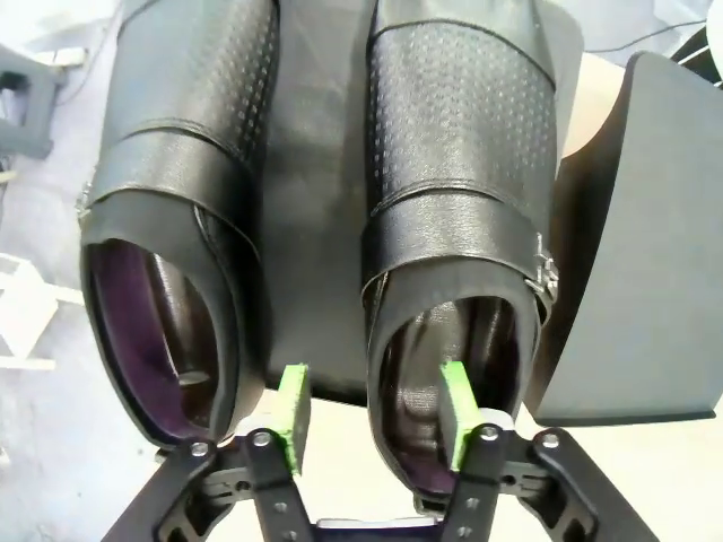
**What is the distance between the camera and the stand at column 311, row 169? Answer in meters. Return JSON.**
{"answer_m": 0.201}

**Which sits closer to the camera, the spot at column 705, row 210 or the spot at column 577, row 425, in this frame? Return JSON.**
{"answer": "spot at column 705, row 210"}

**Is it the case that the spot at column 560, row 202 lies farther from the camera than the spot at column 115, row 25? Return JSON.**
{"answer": false}

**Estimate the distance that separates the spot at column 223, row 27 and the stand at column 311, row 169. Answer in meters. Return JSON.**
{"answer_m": 0.086}

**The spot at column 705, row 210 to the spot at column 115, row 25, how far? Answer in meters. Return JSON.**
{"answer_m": 1.643}

